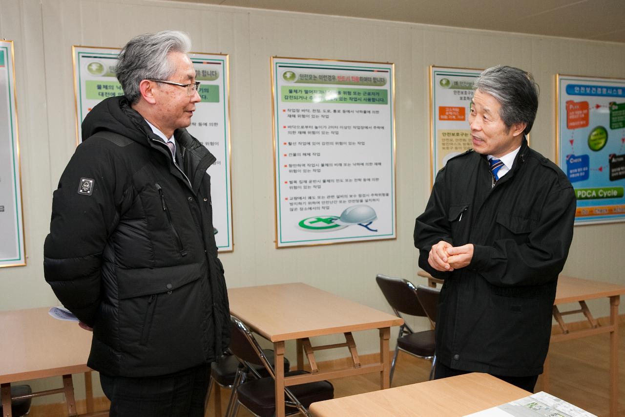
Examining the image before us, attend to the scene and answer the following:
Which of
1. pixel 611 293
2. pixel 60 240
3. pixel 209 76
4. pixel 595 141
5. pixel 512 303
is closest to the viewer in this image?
pixel 60 240

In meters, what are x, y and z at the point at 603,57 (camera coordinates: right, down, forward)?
(2.72, -1.41, 5.30)

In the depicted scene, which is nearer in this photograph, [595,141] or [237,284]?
[237,284]

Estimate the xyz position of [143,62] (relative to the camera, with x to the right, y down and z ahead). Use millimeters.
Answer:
(-488, -421, 1646)

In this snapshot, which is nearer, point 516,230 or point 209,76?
point 516,230

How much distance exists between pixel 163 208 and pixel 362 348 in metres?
3.09

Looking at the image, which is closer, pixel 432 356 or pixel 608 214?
pixel 432 356

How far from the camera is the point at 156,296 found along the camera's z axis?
1.58m

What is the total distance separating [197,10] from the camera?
3779 millimetres

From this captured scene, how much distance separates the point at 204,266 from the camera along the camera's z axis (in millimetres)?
1698

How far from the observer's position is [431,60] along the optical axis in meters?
4.55

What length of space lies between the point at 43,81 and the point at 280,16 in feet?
5.34

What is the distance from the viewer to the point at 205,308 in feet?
5.54

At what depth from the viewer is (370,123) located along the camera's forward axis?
4.31m

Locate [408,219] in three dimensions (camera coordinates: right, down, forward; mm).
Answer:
(768, 89, 4527)

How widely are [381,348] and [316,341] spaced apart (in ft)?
5.56

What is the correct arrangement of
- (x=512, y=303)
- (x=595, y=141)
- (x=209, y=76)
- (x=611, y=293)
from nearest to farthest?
(x=512, y=303) → (x=611, y=293) → (x=209, y=76) → (x=595, y=141)

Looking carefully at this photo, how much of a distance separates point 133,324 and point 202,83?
2534 millimetres

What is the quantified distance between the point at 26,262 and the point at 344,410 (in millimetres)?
2720

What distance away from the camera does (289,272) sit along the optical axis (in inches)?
163

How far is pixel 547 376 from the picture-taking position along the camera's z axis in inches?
125

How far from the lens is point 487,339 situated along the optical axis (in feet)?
5.78

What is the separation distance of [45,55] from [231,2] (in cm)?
121
